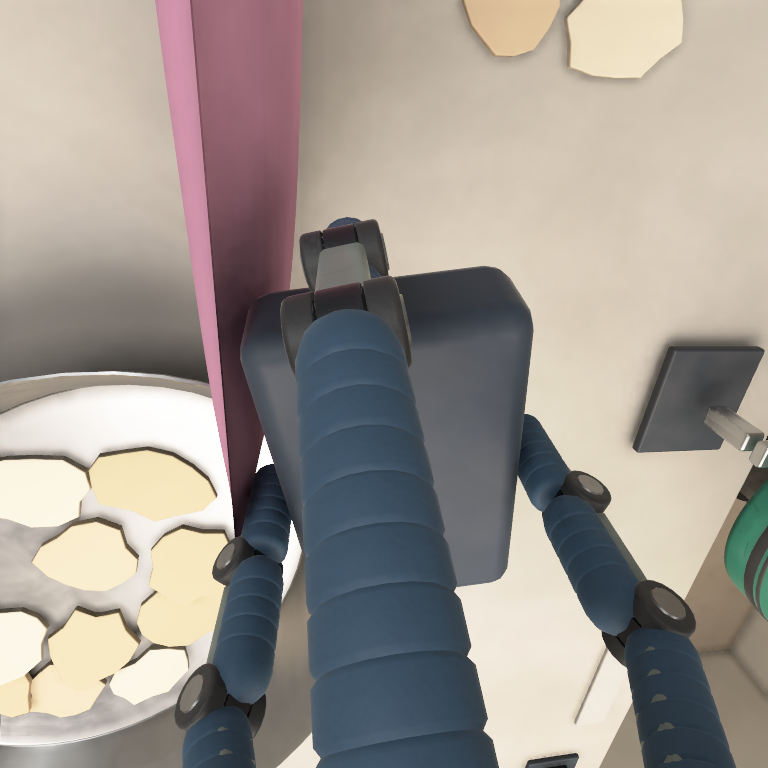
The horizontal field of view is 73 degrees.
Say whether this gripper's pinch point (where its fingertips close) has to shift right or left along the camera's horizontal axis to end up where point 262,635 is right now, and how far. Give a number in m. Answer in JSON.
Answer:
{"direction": "left", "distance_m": 0.033}

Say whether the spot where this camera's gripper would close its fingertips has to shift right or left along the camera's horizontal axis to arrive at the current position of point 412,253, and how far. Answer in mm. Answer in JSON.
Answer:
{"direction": "right", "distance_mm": 25}

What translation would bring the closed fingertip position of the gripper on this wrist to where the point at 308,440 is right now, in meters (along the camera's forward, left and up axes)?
(-0.115, 0.009, 0.001)

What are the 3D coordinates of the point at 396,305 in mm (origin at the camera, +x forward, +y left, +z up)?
(74, -2, 11)

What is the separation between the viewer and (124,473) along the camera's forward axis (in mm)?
495

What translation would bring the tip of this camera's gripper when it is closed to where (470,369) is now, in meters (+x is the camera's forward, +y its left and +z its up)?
(-0.037, -0.023, 0.012)

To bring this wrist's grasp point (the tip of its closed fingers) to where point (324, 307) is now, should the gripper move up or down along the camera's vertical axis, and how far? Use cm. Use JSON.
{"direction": "up", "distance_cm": 1.9}

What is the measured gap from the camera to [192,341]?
45.7 cm

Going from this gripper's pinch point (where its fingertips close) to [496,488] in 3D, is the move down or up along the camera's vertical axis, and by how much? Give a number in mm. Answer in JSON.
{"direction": "down", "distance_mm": 26}

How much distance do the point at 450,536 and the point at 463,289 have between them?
91mm

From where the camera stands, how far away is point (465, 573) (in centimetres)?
20.0

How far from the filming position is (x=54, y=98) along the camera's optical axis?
358 millimetres

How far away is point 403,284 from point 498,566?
0.12 metres

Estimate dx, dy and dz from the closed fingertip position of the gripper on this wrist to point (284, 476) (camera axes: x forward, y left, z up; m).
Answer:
(-0.017, 0.031, -0.020)

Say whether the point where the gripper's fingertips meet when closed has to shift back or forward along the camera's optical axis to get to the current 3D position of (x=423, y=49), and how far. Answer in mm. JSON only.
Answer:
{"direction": "forward", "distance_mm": 204}

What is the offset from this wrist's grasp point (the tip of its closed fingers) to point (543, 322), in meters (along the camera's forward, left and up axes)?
(0.330, -0.156, 0.069)

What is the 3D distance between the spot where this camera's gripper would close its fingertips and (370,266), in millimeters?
73

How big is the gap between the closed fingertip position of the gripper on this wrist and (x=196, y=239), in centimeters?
7.8

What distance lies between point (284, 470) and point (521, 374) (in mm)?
76

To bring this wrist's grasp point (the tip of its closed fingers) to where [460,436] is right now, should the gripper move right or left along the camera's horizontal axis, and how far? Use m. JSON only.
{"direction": "right", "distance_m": 0.023}
